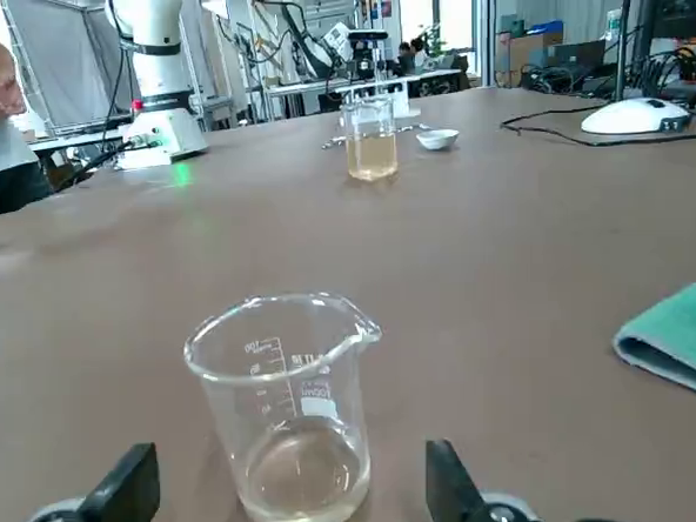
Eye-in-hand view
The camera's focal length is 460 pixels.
The gripper must shift which way to line up with the green cloth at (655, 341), left or right?
right
Does the robot need to move its hand up or down, as its camera sees things, to point at the green cloth?
up
Question for the scene: gripper goes 4 cm ahead in its facing direction — is the green cloth still beyond it?
yes
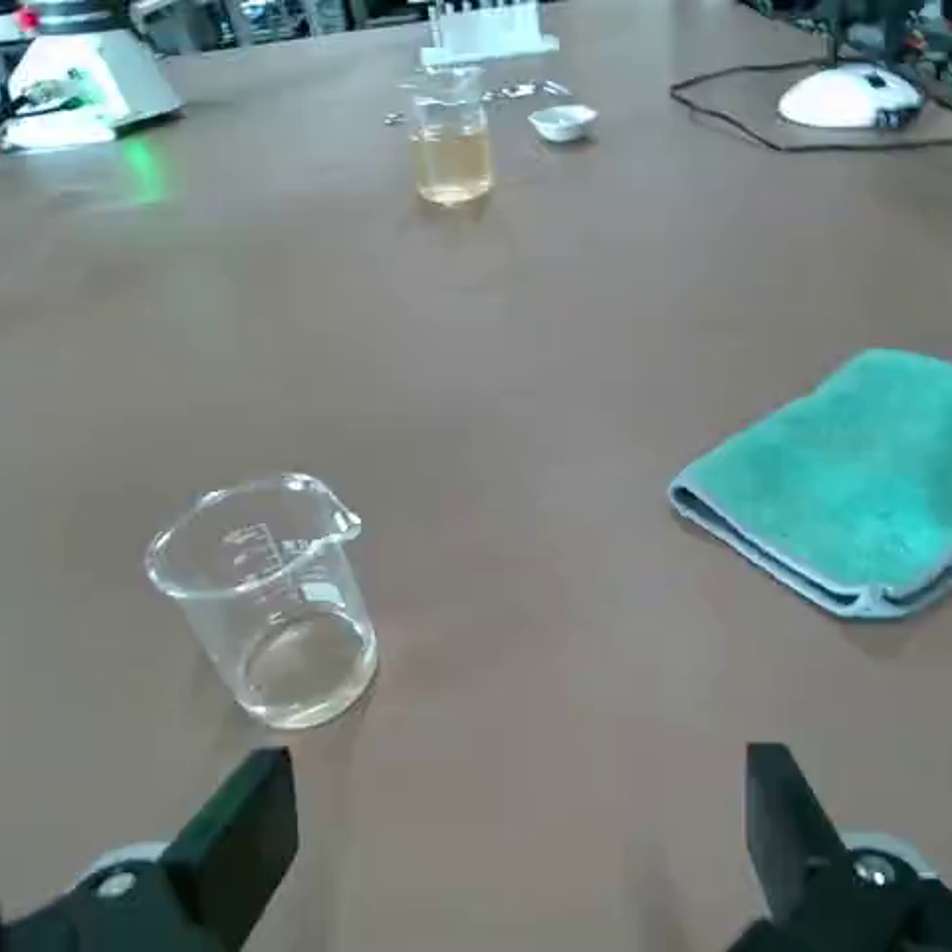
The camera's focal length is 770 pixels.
The gripper must shift which way to line up with the green cloth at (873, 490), left or right?
right
Does the robot need to move its hand up or down, as its camera sees things, to point at the green cloth?
up
Question for the scene: gripper goes 9.3 cm ahead in its facing direction — is the green cloth still beyond it?
yes
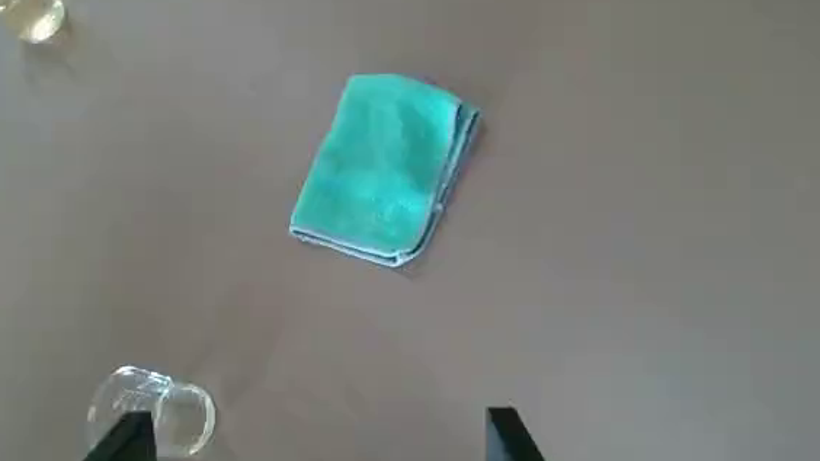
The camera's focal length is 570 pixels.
The gripper must shift which way to line up with the green cloth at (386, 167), left or right?
right
Does the robot need to move its hand up or down, as its camera sees things, to point at the green cloth?
up
Question for the scene: gripper goes 45 cm ahead in its facing direction — is the green cloth still beyond it?
no
